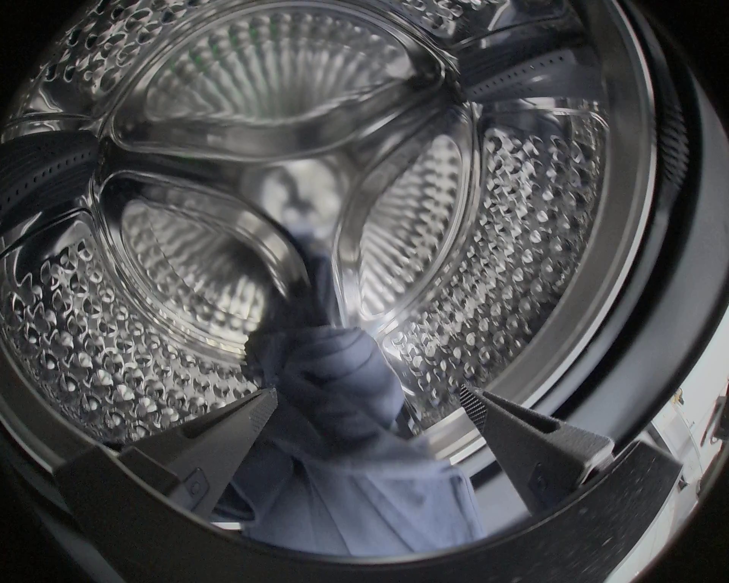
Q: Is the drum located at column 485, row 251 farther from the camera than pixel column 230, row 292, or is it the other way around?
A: The drum located at column 485, row 251.
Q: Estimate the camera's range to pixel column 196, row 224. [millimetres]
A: 162 millimetres.
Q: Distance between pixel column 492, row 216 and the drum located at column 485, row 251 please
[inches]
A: 2.1 inches.
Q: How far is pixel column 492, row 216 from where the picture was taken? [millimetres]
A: 251 millimetres.
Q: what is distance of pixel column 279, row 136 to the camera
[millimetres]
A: 139 millimetres.
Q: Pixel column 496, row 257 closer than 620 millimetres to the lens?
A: Yes.
